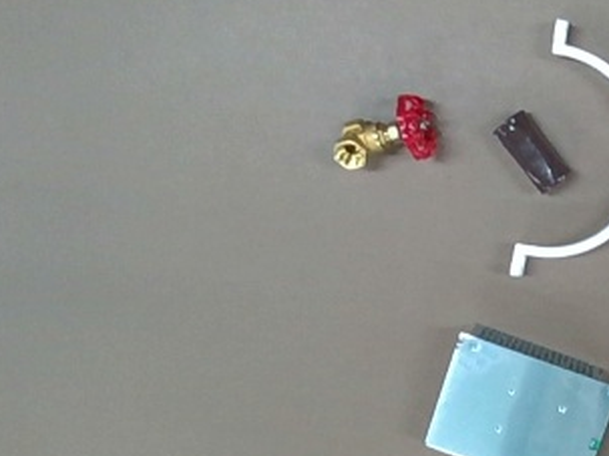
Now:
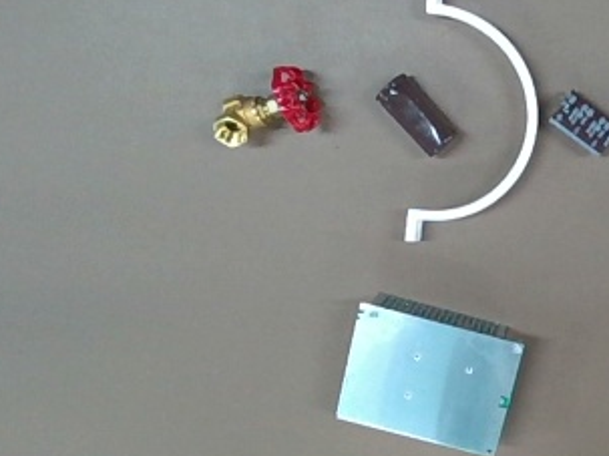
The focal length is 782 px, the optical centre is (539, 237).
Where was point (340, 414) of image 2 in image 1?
[429, 442]
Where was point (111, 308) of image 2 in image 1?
[214, 316]
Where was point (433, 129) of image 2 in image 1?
[547, 167]
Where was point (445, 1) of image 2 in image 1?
[569, 42]
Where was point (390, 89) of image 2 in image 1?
[509, 125]
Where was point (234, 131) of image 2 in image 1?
[352, 154]
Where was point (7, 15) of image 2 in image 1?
[148, 28]
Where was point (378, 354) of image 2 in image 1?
[473, 385]
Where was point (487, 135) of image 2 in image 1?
[599, 176]
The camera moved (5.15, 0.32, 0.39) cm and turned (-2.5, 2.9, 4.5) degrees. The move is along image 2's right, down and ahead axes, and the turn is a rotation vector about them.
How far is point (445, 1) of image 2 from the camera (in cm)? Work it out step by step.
In image 1: (569, 42)
Lens distortion: small
With the camera's turn undone = (569, 42) rotated by (2.5, -2.9, -4.5) degrees = (513, 5)
Parallax in x = 513 − 445 = 68 px
Pixels from centre = 513 − 539 = -26 px
Depth = (focal length × move right − pixels from centre × move ahead) / parallax = (782 × 5.15 − (-26) × 0.39) / 68 = (4027.3 − (-10.14)) / 68 = 4037.44 / 68 = 59.4 cm
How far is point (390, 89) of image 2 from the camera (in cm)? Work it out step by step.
In image 1: (509, 125)
Lens distortion: small
With the camera's turn undone = (509, 125) rotated by (2.5, -2.9, -4.5) degrees = (459, 94)
Parallax in x = 459 − 390 = 69 px
Pixels from centre = 459 − 539 = -80 px
Depth = (focal length × move right − pixels from centre × move ahead) / parallax = (782 × 5.15 − (-80) × 0.39) / 69 = (4027.3 − (-31.2)) / 69 = 4058.5 / 69 = 58.8 cm
